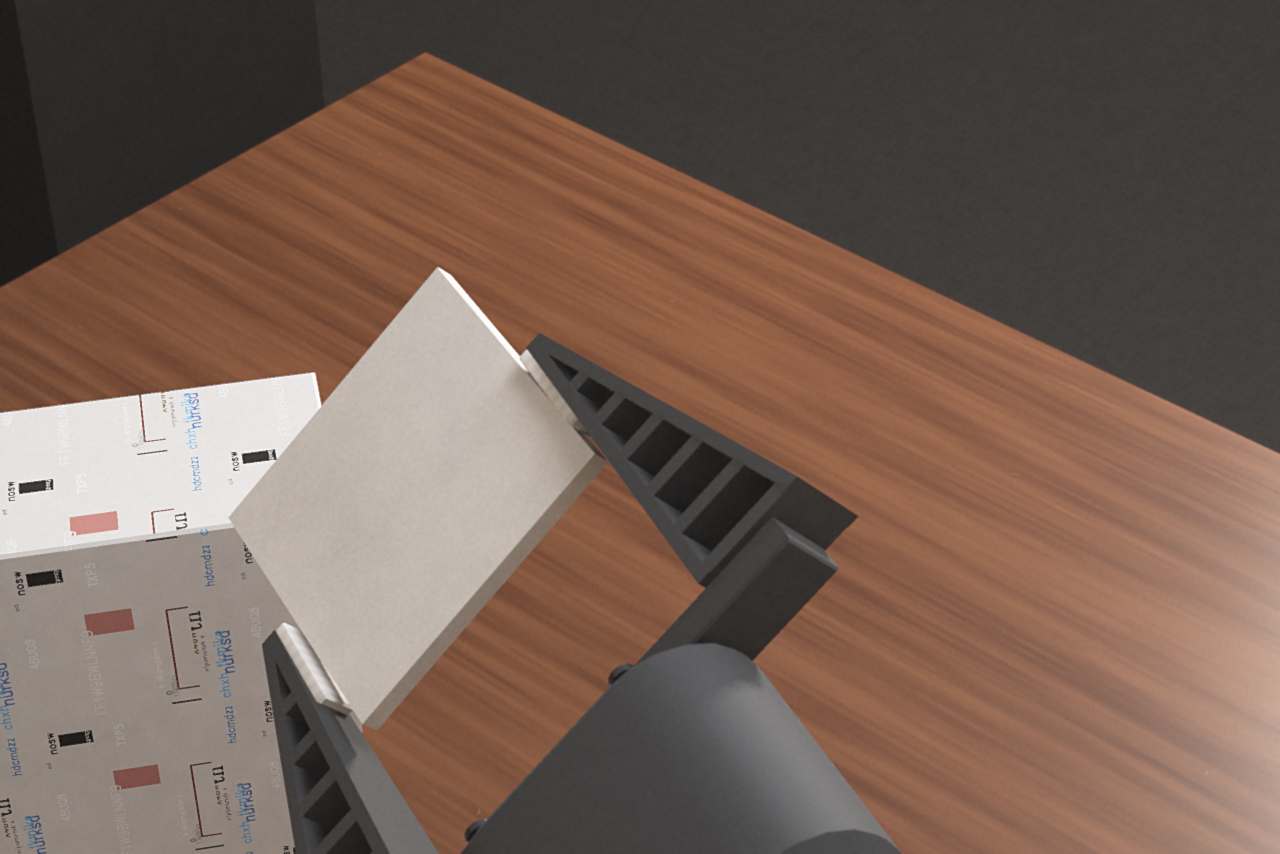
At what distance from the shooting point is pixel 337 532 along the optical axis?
1.545 feet

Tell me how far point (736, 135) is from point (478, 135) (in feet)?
5.08

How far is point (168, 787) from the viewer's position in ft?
2.08

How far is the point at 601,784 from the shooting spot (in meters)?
0.39

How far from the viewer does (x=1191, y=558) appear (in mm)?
892

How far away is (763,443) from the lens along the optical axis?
942mm

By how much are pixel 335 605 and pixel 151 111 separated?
68.52 inches

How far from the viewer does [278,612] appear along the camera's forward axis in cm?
60.7

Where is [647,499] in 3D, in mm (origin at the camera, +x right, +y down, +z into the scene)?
(1, 12, 420)

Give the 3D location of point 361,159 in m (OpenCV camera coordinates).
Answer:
(-0.117, -0.112, 1.089)

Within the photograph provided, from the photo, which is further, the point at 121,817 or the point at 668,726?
the point at 121,817

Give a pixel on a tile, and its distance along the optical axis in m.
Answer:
[413,496], 0.462 m

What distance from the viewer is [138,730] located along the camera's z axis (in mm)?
620

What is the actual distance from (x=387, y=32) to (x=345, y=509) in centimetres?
237.6

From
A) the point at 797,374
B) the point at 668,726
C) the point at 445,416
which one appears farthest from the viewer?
the point at 797,374

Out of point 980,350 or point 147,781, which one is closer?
point 147,781

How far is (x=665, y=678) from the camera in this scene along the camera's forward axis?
0.39m

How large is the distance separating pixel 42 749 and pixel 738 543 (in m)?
0.27
